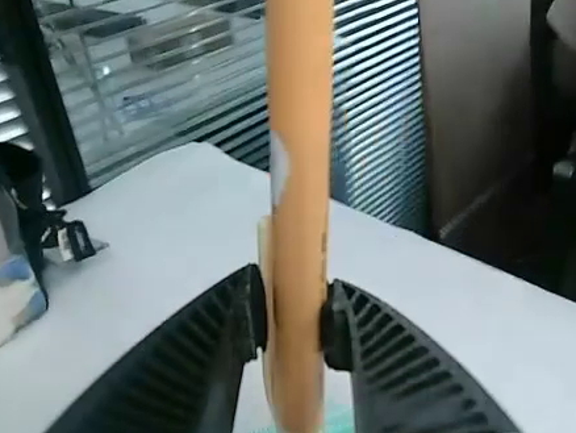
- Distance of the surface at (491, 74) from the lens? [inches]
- Depth: 39.5 in.
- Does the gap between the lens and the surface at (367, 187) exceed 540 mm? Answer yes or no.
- yes
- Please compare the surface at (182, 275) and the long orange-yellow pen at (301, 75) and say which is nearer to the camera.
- The long orange-yellow pen at (301, 75), I think.
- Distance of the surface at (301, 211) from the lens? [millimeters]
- The surface at (301, 211) sits about 106 mm away.
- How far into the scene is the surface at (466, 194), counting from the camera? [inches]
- About 43.3 in.
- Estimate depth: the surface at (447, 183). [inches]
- Somewhere near 41.3 in.
